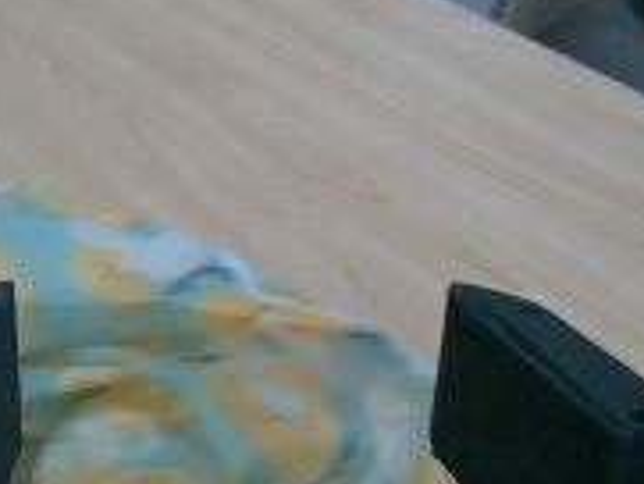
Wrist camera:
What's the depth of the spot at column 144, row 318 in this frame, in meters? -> 0.216 m.
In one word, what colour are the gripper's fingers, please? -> Black
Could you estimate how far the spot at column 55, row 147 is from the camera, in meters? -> 0.357 m.
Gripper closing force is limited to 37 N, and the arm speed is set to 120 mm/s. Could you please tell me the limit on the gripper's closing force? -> The gripper's closing force is limited to 37 N.
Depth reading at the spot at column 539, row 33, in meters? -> 1.716 m.
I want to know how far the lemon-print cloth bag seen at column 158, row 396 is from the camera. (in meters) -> 0.205 m.
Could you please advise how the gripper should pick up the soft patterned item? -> Gently pinch a raised fold
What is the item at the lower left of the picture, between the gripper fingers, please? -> A piece of patterned fabric
